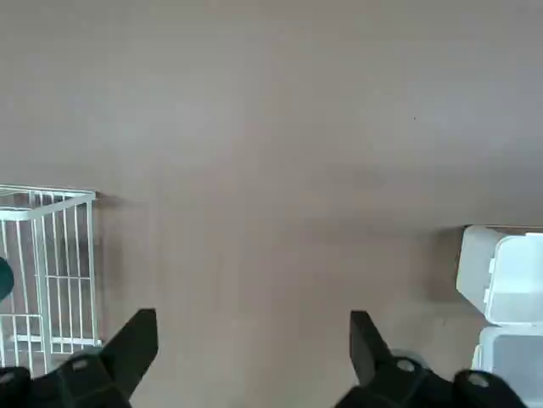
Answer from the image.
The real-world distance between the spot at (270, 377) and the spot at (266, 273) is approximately 8.9 inches.
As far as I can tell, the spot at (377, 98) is 22.2 inches from the camera.
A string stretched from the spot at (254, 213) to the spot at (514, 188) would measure 18.8 inches.
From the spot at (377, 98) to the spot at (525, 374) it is 22.6 inches.
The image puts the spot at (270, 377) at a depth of 26.1 inches.
